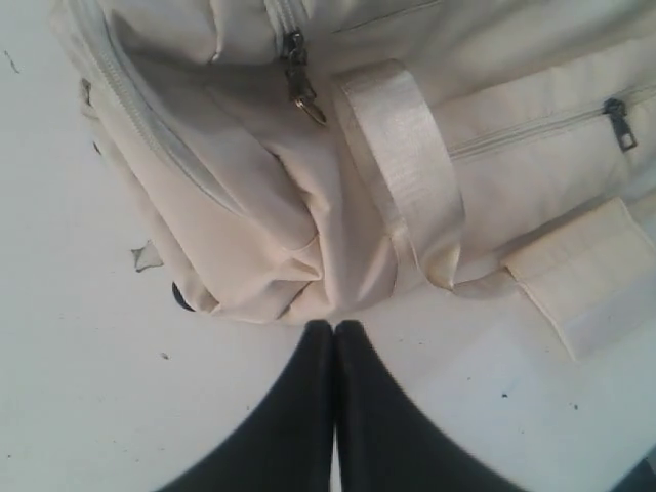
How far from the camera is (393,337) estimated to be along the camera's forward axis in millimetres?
324

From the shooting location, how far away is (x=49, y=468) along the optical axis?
27.1 centimetres

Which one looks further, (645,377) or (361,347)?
(645,377)

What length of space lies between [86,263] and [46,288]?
0.087ft

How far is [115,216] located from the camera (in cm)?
34.6

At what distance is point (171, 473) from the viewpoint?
0.276 meters

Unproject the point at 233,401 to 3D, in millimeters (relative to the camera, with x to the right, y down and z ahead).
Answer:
(-55, 105, 297)

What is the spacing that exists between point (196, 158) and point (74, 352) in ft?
0.571

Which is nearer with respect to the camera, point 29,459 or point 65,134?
point 29,459

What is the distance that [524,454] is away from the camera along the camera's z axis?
0.978 ft

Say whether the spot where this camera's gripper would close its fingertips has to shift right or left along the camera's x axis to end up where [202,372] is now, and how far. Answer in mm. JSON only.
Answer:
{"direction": "left", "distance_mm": 76}

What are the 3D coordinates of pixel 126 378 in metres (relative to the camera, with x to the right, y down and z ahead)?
(-0.117, 0.091, 0.297)

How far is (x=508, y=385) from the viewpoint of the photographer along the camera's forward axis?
1.040 ft

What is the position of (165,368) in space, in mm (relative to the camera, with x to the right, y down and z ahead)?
(-96, 87, 302)

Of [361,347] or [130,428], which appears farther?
[130,428]

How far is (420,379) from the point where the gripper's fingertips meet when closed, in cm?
21.1

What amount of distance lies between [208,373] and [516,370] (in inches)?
7.54

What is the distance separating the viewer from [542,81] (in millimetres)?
275

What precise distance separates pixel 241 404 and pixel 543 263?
203 millimetres

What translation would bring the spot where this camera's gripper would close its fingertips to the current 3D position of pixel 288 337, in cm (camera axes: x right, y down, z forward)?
(-2.5, 4.0, 19.7)

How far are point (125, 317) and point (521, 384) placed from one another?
0.249 metres

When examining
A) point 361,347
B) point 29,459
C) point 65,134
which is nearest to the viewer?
point 361,347

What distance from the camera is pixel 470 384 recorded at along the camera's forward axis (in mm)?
314

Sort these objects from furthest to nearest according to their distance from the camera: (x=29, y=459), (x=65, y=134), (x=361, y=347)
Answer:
(x=65, y=134)
(x=29, y=459)
(x=361, y=347)

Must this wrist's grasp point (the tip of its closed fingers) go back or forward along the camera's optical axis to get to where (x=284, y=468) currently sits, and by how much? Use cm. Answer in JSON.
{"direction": "back", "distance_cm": 5.6}

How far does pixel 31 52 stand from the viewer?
407 mm

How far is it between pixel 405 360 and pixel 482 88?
168mm
